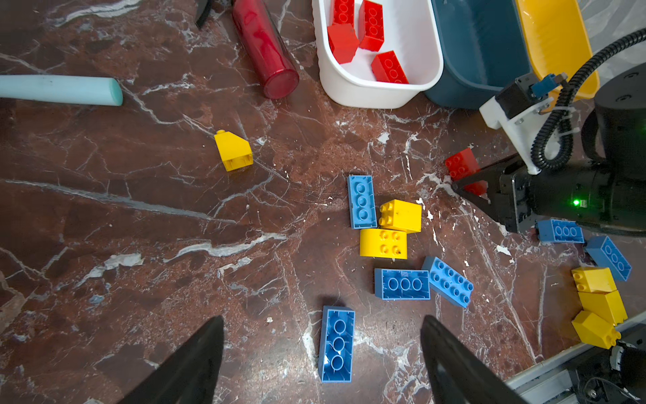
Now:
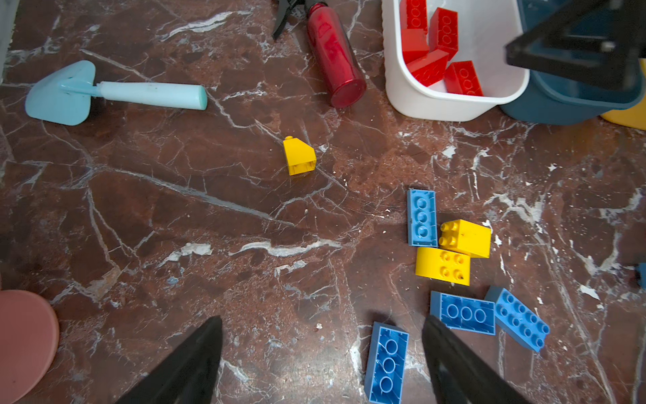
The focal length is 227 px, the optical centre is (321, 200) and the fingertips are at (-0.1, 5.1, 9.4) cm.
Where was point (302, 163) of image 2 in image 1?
[237, 157]
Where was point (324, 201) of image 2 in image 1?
[266, 195]
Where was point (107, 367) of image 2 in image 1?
out of view
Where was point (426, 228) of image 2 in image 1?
[366, 210]
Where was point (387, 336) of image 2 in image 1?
[336, 317]
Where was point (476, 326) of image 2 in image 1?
[414, 294]
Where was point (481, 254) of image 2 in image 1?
[414, 229]
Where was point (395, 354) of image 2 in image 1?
[344, 333]
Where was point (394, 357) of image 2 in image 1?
[343, 336]
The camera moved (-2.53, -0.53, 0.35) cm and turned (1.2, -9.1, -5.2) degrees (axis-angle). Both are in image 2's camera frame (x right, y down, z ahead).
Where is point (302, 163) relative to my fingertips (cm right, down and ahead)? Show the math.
Same point in image 1: (237, 157)
Lens distortion: small
With the camera's turn undone = (237, 157) rotated by (-1.2, 9.1, 5.2) degrees = (280, 158)
Shift in x = 280 − 302 = -22 px
Pixels from centre = 280 − 321 = -41 px
Depth = (focal length × move right − pixels from centre × move ahead) ÷ shift = (227 × (-2.53) − (-41) × 0.35) ÷ (-22) = (-574.31 − (-14.35)) ÷ (-22) = -559.96 ÷ (-22) = 25.5 cm
Right of the camera ≈ -2.1 cm
Down from the camera ≈ -4.0 cm
From the fingertips = (right, down, depth) − fingertips = (-2.1, -4.0, 25.5) − (-0.1, 5.1, 9.4) = (-2.0, -9.1, 16.1) cm
Between the fingers? no
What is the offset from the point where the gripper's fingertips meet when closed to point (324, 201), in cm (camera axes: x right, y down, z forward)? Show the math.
Same point in image 1: (266, 195)
Lens distortion: small
With the camera's turn undone = (266, 195) rotated by (-1.2, 9.1, 5.2) degrees = (303, 197)
Shift in x = 303 − 324 = -21 px
Pixels from centre = 303 − 321 = -18 px
Depth = (focal length × move right − pixels from centre × move ahead) ÷ shift = (227 × (-2.53) − (-18) × 0.35) ÷ (-21) = (-574.31 − (-6.3)) ÷ (-21) = -568.01 ÷ (-21) = 27.0 cm
Right of the camera = (x − centre x) × depth ÷ focal length = (324 − 321) × 27.0 ÷ 227 = 0.4 cm
Down from the camera = (y − centre y) × depth ÷ focal length = (201 − 200) × 27.0 ÷ 227 = 0.1 cm
From the fingertips = (right, down, depth) − fingertips = (0.4, 0.1, 27.0) − (-0.1, 5.1, 9.4) = (0.5, -5.0, 17.6) cm
Between the fingers? no
